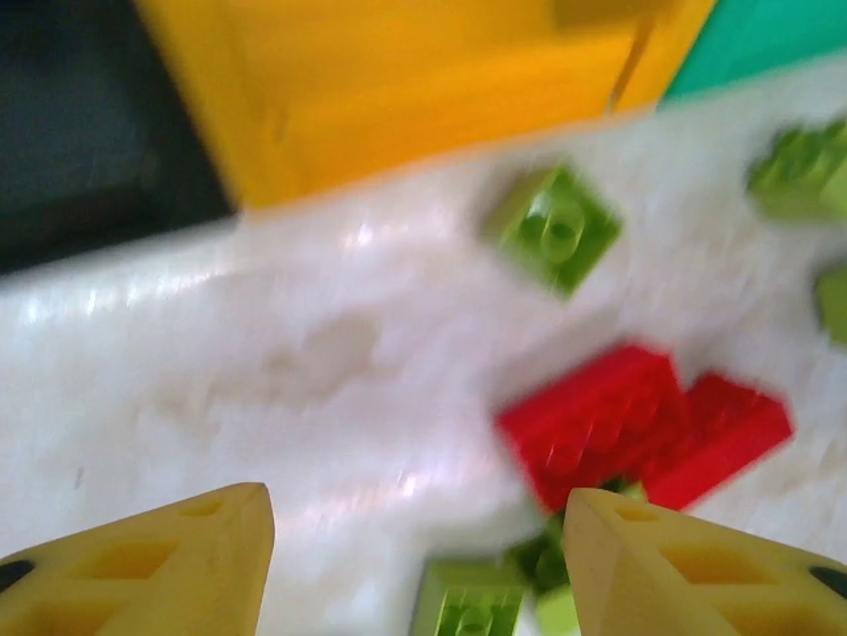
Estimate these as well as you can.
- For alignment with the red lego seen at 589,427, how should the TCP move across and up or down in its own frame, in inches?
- Right by 2.3 inches, down by 1.5 inches.
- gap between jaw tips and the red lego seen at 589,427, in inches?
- Around 4.1 inches.
